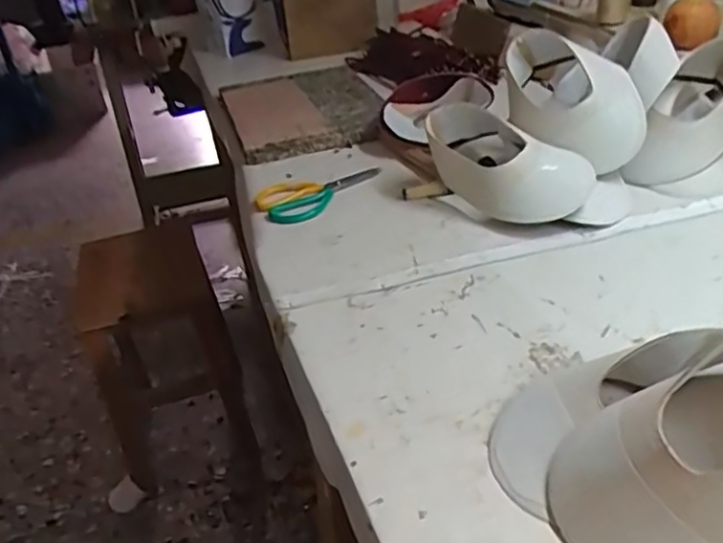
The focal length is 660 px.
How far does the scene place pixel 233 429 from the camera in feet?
5.363

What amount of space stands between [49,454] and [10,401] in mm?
291

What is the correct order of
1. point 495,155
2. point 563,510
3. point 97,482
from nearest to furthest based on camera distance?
point 563,510
point 495,155
point 97,482

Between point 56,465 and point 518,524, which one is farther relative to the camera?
point 56,465

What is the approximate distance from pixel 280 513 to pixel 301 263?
2.465 ft

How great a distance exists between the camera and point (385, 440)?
1.865 feet

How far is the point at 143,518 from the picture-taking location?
137.5 centimetres

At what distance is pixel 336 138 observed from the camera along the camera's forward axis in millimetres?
1114

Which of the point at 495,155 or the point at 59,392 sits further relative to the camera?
the point at 59,392

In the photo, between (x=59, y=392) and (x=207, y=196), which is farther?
(x=207, y=196)

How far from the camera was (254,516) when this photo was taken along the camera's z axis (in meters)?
1.349

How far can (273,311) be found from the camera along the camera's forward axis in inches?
29.89

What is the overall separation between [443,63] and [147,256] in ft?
2.452

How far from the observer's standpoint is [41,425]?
1635 millimetres

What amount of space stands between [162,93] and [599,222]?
1587 millimetres

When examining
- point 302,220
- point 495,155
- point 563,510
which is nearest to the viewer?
point 563,510

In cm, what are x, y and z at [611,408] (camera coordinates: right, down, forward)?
(19.6, 10.8, 51.8)

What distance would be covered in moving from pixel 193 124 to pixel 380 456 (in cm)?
244.6

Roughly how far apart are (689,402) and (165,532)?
1.147 m

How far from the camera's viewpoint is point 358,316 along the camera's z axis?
0.718 m

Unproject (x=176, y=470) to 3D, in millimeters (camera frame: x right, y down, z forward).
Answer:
(-434, 468, 1549)

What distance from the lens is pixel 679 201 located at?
2.817 feet

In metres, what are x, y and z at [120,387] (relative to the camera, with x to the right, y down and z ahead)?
(-0.493, 0.238, 1.353)
